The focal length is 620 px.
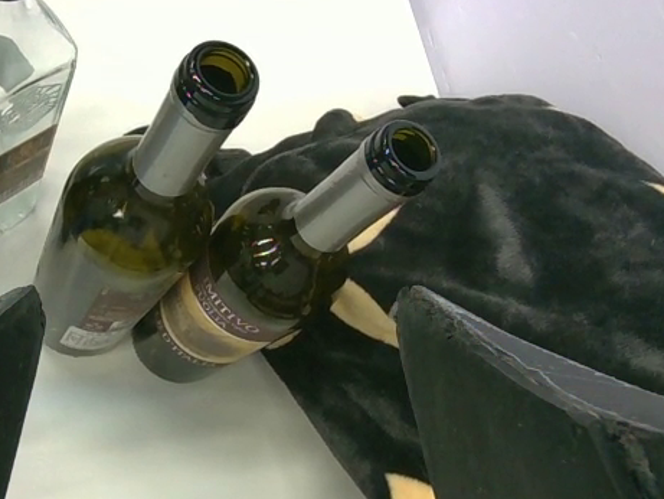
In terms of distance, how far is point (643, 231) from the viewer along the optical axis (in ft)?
1.16

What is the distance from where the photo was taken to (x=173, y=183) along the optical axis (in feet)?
0.81

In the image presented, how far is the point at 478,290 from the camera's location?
1.087 feet

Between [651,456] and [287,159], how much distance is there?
0.33 meters

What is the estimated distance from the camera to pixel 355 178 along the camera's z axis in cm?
24.6

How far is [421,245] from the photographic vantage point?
13.83 inches

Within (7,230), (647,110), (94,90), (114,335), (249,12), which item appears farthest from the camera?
(249,12)

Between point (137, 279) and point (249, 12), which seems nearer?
point (137, 279)

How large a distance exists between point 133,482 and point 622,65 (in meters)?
0.53

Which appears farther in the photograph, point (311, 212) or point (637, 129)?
point (637, 129)

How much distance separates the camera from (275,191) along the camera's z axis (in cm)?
31.7

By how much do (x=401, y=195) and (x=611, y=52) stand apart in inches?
17.24

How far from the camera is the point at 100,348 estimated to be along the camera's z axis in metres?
0.40

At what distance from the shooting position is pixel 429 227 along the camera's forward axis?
35.4cm

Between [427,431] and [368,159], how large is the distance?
0.413ft

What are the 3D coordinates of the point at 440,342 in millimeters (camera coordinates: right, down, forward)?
(20, 18, 126)

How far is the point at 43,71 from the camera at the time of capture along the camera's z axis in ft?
0.93

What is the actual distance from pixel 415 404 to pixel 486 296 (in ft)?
0.64

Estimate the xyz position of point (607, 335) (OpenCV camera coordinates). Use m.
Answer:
(0.121, 0.038, 0.305)

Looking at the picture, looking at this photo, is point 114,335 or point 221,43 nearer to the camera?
point 221,43

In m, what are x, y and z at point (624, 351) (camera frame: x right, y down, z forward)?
(0.125, 0.044, 0.297)

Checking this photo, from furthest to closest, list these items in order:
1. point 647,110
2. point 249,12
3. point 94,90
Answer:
1. point 249,12
2. point 647,110
3. point 94,90

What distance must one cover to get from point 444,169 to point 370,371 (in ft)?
0.41
